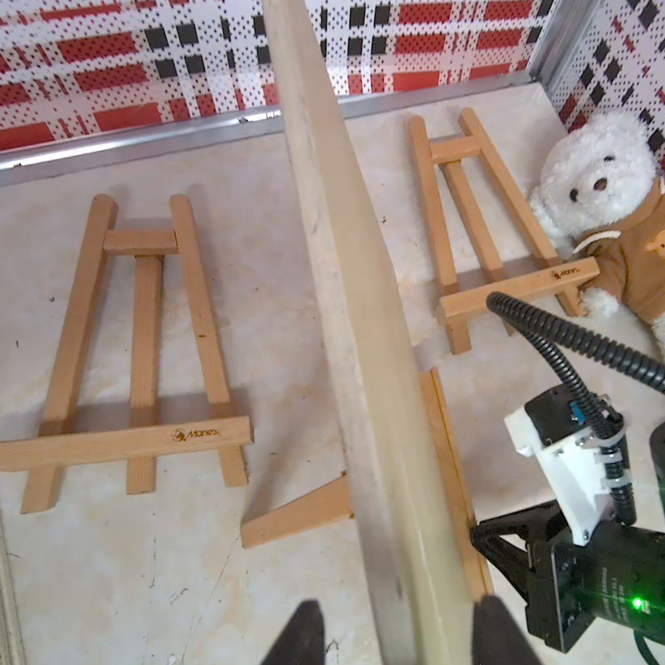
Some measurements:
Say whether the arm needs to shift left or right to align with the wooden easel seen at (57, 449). left
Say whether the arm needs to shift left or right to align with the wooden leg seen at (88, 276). left
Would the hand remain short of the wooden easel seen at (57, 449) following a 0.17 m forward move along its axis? yes
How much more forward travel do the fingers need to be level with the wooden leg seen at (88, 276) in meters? around 0.340 m
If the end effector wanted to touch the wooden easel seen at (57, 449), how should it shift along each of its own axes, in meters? left by 0.264 m, then down by 0.119 m, then forward by 0.222 m
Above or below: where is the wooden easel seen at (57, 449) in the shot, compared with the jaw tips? above
